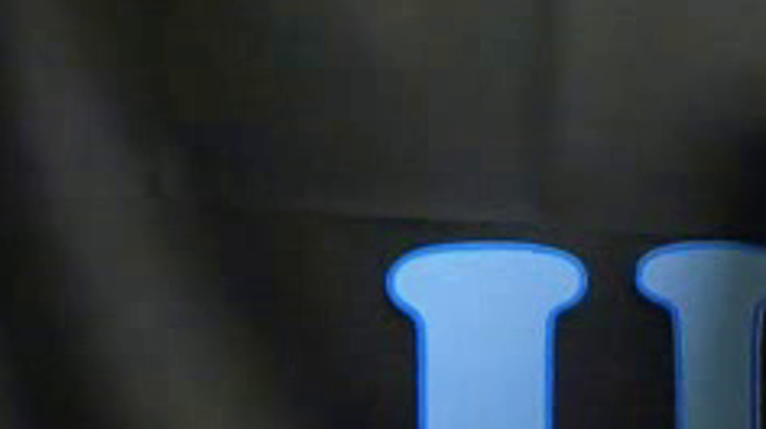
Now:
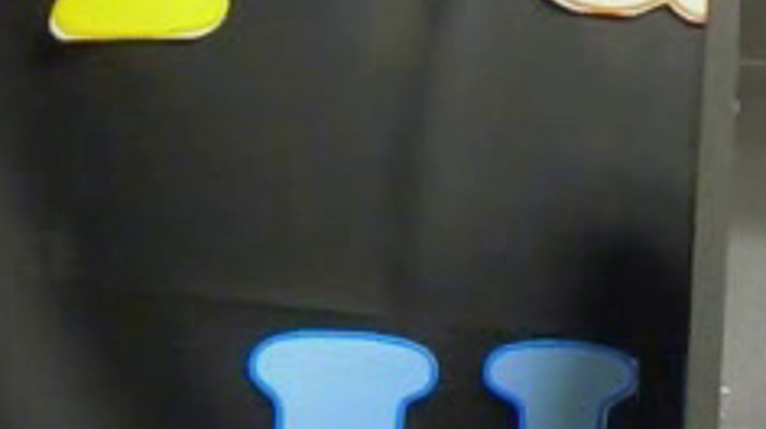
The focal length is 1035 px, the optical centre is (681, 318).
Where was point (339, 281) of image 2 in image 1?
[477, 190]
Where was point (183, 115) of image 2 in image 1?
[295, 29]
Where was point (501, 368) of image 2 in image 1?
[652, 273]
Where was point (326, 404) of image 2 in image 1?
[468, 321]
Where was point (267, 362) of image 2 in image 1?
[405, 279]
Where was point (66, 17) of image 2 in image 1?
out of view
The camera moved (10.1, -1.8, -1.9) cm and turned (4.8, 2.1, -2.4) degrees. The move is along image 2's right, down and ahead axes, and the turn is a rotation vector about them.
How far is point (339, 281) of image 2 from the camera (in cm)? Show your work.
In image 1: (477, 190)
Lens distortion: too large to triangulate
Estimated depth ~ 87.3 cm
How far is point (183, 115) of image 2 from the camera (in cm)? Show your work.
In image 1: (295, 29)
Lens distortion: too large to triangulate
Estimated depth ~ 84.3 cm
